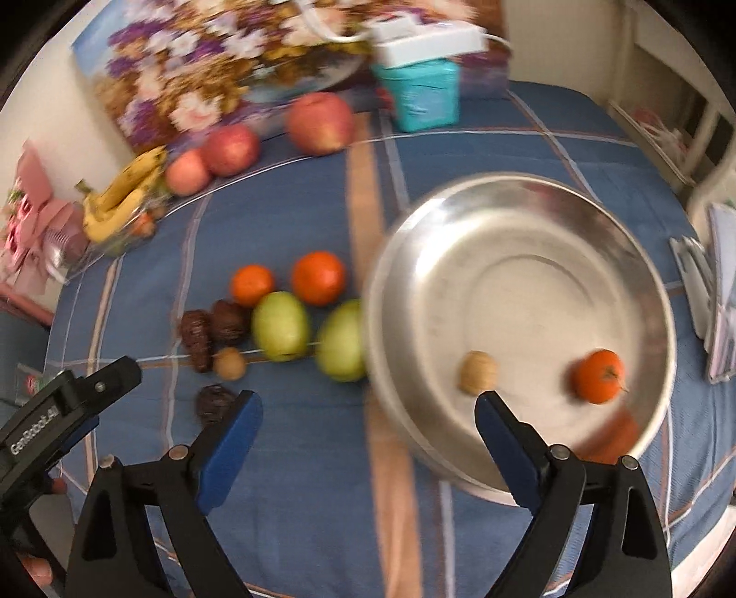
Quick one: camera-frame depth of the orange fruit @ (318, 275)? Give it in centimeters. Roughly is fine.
19 cm.
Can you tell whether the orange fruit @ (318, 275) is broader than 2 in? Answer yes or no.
No.
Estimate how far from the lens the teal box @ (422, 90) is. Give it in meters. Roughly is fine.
0.22 m.
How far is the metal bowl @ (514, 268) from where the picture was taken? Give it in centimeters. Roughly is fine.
19 cm.
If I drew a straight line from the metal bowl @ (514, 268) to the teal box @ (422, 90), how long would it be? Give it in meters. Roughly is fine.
0.20 m.
